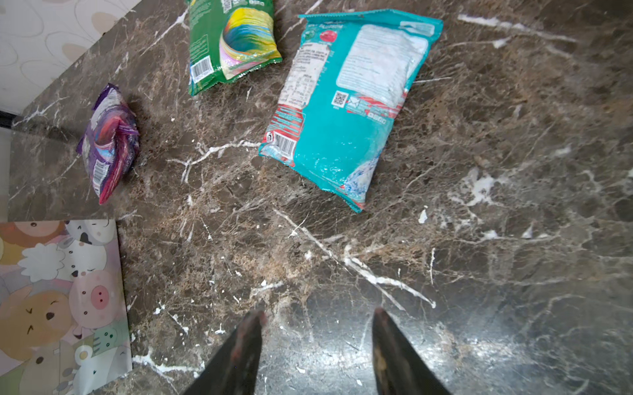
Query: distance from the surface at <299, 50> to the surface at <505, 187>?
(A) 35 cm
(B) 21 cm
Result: (B) 21 cm
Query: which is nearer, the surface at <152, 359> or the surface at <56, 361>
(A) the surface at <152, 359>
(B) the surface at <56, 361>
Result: (B) the surface at <56, 361>
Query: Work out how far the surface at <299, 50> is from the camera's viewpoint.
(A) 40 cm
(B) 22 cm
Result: (B) 22 cm
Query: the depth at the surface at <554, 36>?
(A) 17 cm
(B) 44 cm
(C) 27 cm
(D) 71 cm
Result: (A) 17 cm
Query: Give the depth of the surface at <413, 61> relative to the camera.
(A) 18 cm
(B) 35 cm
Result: (A) 18 cm
